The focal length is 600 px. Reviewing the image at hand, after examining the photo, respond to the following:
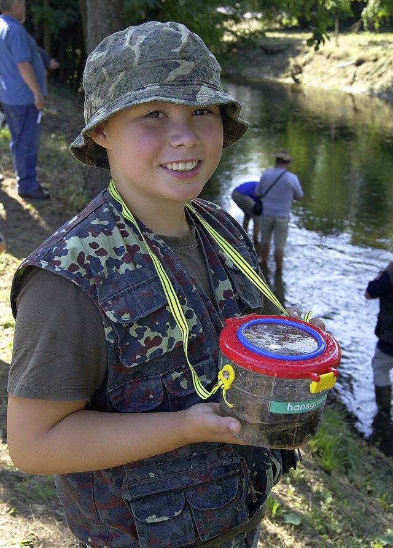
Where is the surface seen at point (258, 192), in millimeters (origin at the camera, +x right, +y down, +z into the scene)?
(869, -1146, 8406)

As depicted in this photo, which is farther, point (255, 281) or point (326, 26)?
point (326, 26)

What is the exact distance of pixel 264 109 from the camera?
23031 millimetres

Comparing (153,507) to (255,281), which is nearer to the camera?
(153,507)

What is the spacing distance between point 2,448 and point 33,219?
13.1 feet

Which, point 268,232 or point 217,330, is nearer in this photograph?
point 217,330

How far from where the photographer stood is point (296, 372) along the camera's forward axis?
4.33ft

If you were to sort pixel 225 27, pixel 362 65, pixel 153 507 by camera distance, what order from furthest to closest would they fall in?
pixel 362 65 > pixel 225 27 > pixel 153 507

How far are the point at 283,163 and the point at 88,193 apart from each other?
2.75 metres

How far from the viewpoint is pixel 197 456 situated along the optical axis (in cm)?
159

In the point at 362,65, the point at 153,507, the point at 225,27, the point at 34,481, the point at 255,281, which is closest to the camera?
the point at 153,507

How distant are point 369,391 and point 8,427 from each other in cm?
536

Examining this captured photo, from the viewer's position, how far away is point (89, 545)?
63.2 inches

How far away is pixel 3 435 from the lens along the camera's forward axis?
351cm

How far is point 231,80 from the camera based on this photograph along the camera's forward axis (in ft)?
100

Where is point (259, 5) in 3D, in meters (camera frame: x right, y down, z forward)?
(1.27, -5.41, 12.05)

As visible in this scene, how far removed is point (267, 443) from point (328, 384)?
21 centimetres

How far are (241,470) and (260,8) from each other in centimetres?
1225

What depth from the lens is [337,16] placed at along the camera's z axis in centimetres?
1070

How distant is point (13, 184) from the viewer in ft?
24.9

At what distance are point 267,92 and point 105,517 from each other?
28.3 m

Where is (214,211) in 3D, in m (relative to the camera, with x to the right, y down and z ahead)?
(0.06, -0.20, 1.94)

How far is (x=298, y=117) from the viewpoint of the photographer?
21688mm
